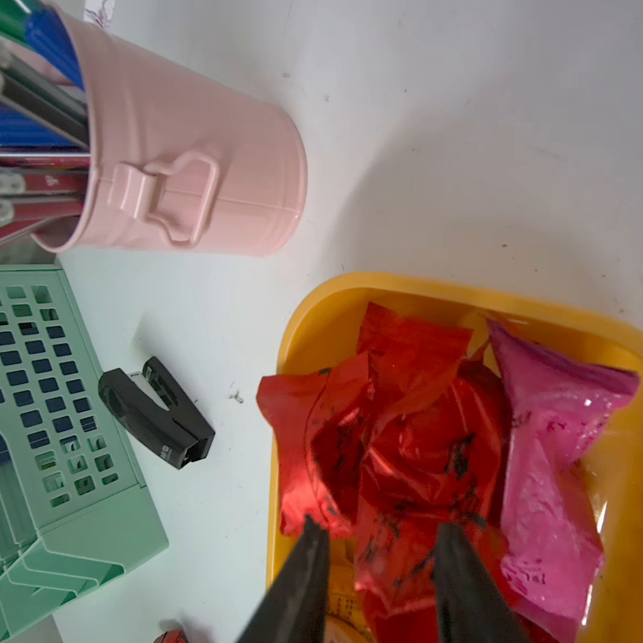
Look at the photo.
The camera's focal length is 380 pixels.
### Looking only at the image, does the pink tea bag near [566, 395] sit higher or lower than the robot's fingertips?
higher

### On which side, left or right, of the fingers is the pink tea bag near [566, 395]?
right

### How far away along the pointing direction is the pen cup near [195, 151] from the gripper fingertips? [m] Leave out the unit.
0.116

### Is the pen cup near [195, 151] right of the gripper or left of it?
left

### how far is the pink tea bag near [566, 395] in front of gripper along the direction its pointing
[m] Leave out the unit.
0.042

